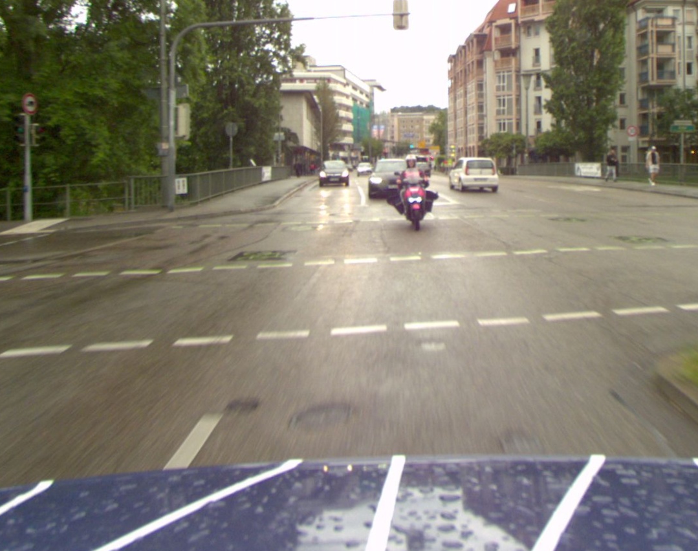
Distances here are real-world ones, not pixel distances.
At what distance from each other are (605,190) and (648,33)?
132 feet

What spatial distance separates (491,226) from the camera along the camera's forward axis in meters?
14.2

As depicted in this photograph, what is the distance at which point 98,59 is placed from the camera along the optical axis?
16742mm

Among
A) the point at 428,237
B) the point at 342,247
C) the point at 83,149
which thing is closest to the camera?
the point at 342,247

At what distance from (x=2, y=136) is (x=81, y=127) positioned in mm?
2121

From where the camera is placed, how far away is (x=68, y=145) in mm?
18298

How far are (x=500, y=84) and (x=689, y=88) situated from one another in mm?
21266

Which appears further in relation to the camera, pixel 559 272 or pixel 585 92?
pixel 585 92

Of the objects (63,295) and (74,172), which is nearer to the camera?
(63,295)

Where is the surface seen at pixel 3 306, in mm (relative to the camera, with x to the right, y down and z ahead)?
(-4303, 311, 8034)

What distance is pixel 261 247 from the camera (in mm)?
12025

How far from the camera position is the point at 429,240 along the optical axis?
12277 mm

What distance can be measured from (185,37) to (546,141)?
4768 centimetres

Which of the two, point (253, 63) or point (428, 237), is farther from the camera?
point (253, 63)

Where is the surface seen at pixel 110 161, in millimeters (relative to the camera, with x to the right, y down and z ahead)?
(-7301, -3618, 18594)

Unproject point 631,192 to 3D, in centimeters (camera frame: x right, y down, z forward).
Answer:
(1278, -368, 2534)

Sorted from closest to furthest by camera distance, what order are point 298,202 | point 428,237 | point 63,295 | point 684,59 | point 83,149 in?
point 63,295 < point 428,237 < point 83,149 < point 298,202 < point 684,59

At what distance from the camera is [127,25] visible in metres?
17.7

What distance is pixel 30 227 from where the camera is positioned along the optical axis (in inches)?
666

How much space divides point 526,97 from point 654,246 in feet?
193

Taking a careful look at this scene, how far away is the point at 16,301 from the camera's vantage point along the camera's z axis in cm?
831

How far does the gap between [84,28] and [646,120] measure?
2189 inches

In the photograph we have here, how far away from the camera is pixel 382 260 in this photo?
9.82 meters
